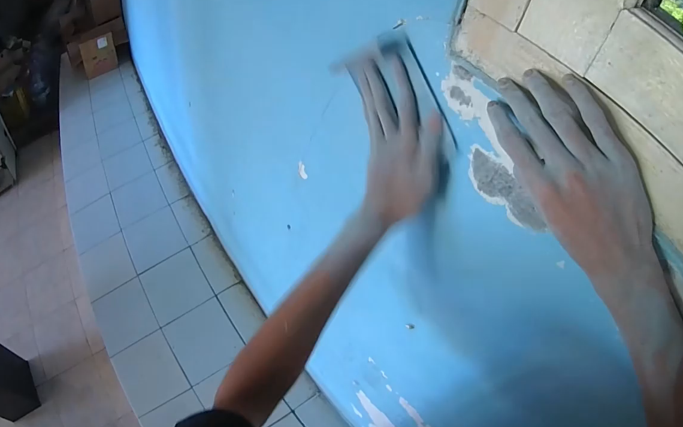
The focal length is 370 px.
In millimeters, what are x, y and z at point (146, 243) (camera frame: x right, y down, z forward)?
(-1003, 147, 1694)

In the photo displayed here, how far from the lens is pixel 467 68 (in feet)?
0.893

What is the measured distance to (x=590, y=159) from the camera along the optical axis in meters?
0.185

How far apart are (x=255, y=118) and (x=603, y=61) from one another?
62.1 centimetres

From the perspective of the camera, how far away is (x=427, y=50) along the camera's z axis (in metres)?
0.294

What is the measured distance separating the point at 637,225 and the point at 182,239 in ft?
6.105

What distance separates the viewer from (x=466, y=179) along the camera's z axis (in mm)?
324

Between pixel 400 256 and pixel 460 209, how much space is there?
0.149 m

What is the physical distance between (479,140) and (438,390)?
1.474 feet

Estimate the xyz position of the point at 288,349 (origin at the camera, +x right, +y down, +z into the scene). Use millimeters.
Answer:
(-53, 129, 333)

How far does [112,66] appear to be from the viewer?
2533mm

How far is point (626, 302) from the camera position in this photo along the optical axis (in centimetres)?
18.5

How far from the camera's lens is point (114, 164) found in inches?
81.21

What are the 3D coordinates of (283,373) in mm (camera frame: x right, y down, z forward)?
(-60, 156, 336)

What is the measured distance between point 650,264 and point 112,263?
2004mm

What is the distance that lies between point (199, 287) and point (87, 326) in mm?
1005

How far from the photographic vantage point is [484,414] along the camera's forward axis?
466 mm

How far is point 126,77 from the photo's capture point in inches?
100.06
